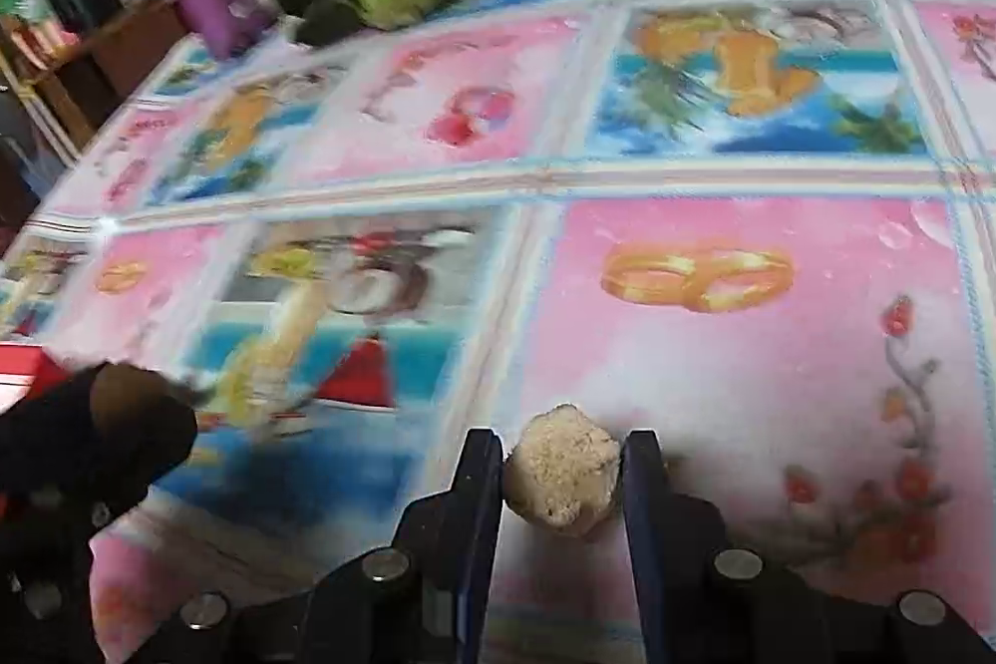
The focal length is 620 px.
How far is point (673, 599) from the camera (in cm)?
7.5
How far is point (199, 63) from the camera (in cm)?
46.8
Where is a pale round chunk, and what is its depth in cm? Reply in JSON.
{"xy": [559, 480], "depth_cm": 11.8}
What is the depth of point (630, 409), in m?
0.150
